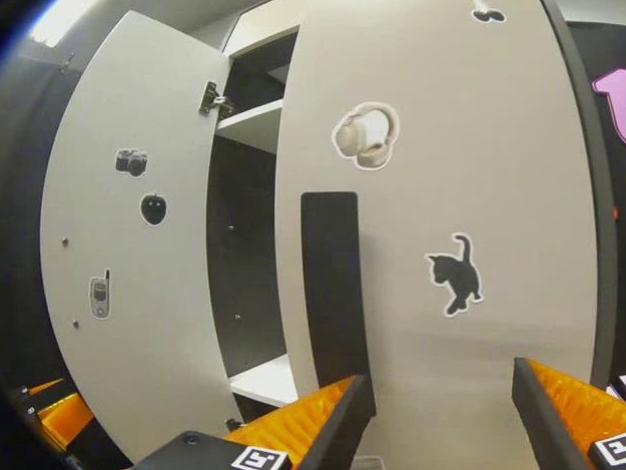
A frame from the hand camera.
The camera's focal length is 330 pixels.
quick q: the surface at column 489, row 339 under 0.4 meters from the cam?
Yes
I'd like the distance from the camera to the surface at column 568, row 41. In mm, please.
188 millimeters
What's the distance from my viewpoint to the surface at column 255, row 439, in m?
0.094 meters
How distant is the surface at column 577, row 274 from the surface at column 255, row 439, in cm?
25.6 centimeters
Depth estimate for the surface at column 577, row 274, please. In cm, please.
18.7 centimeters
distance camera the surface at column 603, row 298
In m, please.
0.174 meters
